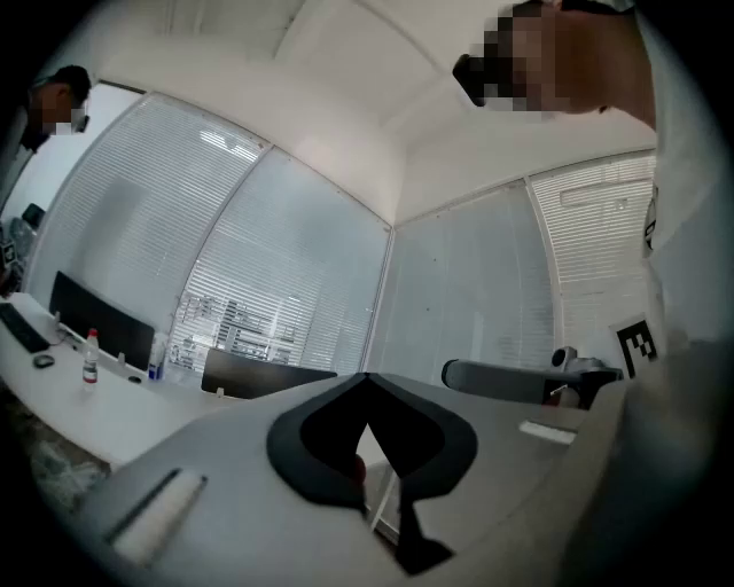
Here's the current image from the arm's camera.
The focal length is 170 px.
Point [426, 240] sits 1.23 m from the camera.
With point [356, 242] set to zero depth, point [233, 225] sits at -0.50 m.
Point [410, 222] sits 1.42 m from the camera.
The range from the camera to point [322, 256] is 1.10 m.
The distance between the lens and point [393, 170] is 1.61 m.
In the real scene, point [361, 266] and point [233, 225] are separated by 0.88 m, point to point.
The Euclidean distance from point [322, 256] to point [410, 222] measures 0.82 m.
